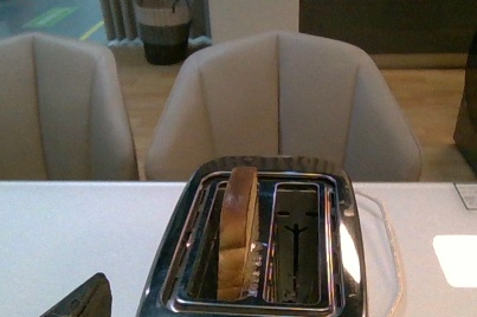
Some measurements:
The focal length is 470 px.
Which side of the fingers is the bread on, and how far over in centimeters?
Answer:
2.8 cm to the left
How far in the gripper's pointing direction does the bread lie beyond the fingertips in centimeters?
Answer:
18.8 cm
